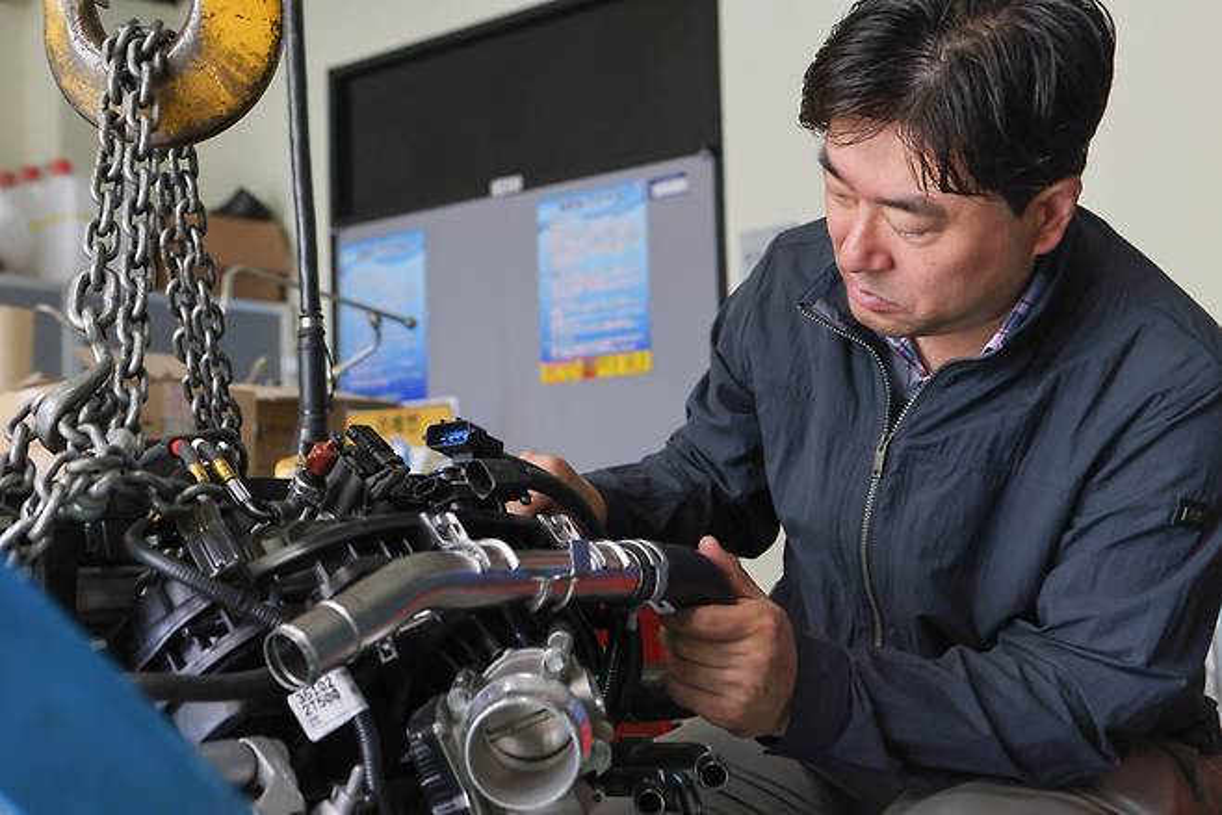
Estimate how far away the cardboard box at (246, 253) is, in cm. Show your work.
Opposite edges: (249, 219), (249, 300)
True size: about 25.7 cm
Size in the image = 300 - 219 = 81 px
Focal length: about 1350 px
Depth = focal length * true size / size in the image = 1350 * 25.7 / 81 = 428.3 cm
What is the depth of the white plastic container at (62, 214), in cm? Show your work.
Opposite edges: (61, 159), (64, 284)
True size: about 33.8 cm
Size in the image = sqrt((64 - 61)^2 + (284 - 159)^2) = 125 px
Depth = focal length * true size / size in the image = 1350 * 33.8 / 125 = 365.0 cm
